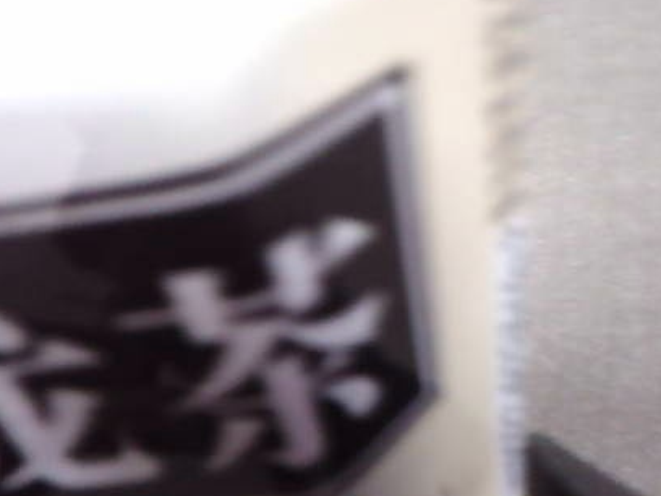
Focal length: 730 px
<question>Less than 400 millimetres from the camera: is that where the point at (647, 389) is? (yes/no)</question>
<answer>Yes.</answer>
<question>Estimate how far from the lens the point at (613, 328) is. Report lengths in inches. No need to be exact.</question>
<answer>Approximately 9 inches.</answer>
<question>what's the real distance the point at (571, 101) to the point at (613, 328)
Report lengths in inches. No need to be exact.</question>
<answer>Somewhere around 6 inches.</answer>
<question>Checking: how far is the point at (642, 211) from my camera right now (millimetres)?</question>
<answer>272 millimetres or so.</answer>
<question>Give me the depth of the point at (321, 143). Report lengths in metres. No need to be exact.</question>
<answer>0.05 metres from the camera.</answer>
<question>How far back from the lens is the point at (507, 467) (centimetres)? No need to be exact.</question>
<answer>Roughly 17 centimetres from the viewpoint.</answer>
